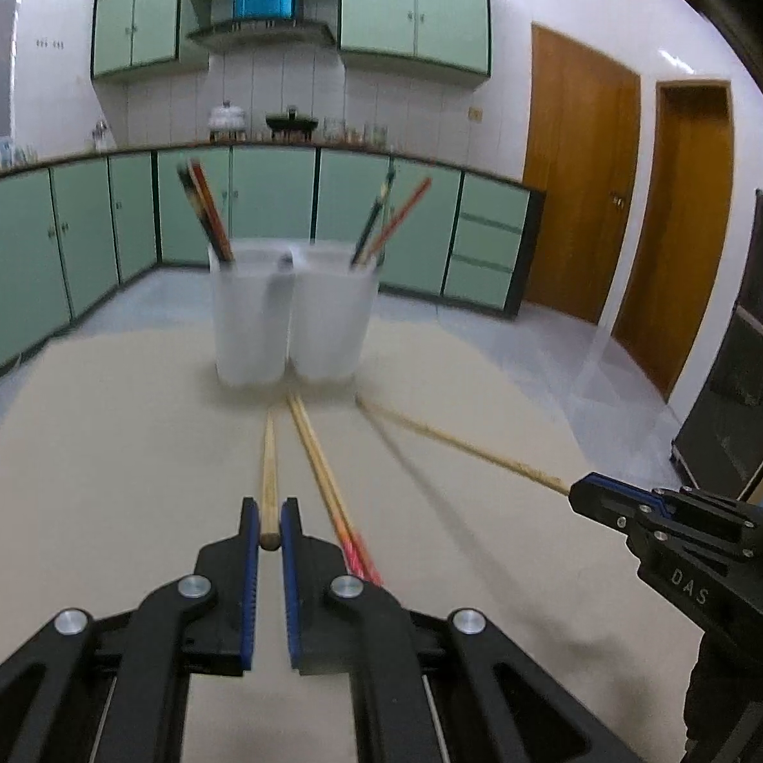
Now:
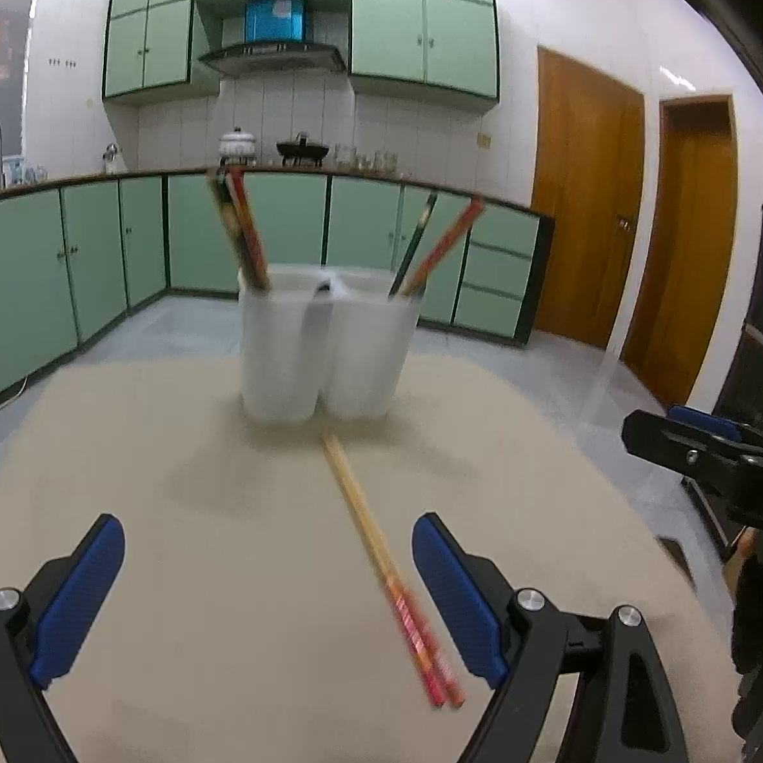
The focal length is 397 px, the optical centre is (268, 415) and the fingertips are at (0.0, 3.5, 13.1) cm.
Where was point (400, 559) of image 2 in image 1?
[353, 509]
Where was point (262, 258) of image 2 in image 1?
[225, 236]
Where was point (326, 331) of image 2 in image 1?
[289, 301]
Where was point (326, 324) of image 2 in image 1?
[289, 294]
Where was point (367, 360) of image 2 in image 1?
[330, 327]
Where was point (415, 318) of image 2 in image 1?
[374, 288]
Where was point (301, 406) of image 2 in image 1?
[269, 370]
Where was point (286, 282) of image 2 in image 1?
[251, 257]
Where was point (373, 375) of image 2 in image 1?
[336, 341]
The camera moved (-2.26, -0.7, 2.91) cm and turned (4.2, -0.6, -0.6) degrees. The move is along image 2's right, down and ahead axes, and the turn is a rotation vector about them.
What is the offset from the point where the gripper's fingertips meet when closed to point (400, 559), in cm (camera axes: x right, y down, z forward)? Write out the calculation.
Same point in image 1: (353, 509)
Lens distortion: too large to triangulate
Estimated depth ≈ 23.1 cm
Right of the camera ≈ 8.4 cm
Down from the camera ≈ 9.2 cm
From the fingertips = (right, down, depth) - fingertips = (8.4, 9.2, 23.1) - (0.0, 3.5, 13.1) = (8.4, 5.7, 10.0) cm
Between the fingers? no
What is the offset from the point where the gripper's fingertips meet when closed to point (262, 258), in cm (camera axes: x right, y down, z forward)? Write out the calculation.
Same point in image 1: (225, 236)
Lens distortion: too large to triangulate
Estimated depth ≈ 25.0 cm
Right of the camera ≈ -0.4 cm
Down from the camera ≈ -10.5 cm
From the fingertips = (right, down, depth) - fingertips = (-0.4, -10.5, 25.0) - (0.0, 3.5, 13.1) = (-0.4, -14.0, 11.9) cm
Between the fingers? no
